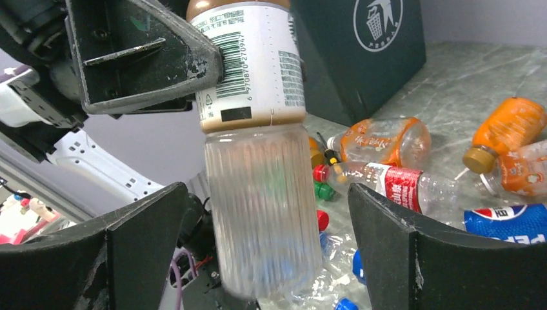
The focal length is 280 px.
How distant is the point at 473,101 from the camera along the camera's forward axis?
518 millimetres

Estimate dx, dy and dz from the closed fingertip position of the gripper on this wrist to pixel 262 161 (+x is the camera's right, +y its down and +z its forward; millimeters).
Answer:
(-1, -16, -29)

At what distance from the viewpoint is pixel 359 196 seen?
12.9 cm

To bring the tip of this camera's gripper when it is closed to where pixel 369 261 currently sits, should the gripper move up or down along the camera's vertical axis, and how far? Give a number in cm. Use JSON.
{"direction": "down", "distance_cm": 2.6}

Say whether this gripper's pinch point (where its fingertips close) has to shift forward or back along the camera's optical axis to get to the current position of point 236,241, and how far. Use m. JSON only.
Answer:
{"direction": "back", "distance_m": 0.024}

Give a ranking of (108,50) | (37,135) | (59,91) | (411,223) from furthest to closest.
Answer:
(37,135)
(59,91)
(108,50)
(411,223)

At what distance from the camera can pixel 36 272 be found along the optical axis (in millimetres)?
57

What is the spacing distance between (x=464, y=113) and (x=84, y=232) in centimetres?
58.9

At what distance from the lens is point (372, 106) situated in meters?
0.612

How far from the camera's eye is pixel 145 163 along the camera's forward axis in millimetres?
739

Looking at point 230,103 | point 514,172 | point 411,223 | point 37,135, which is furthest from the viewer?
point 37,135

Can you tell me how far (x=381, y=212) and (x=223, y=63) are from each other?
0.282ft

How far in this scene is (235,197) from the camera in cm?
12.3

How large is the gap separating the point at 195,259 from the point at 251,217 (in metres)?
0.494

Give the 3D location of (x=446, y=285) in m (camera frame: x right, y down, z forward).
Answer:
(0.039, 0.030, 0.064)

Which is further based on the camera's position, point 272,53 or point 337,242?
point 337,242

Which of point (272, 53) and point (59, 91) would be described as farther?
point (59, 91)

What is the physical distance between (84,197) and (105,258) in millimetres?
767

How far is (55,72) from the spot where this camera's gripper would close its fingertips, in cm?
20.5

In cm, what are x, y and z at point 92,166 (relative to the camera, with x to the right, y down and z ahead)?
(-30.9, 2.1, 46.1)

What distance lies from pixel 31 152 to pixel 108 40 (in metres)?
0.403

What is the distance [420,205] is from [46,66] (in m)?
0.435

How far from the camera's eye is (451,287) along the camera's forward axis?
62 millimetres

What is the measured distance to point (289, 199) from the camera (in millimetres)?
124

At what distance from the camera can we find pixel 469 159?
40.4 cm

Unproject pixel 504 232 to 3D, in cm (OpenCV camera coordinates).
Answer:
(24.3, 8.4, 29.7)

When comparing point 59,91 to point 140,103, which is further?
point 59,91
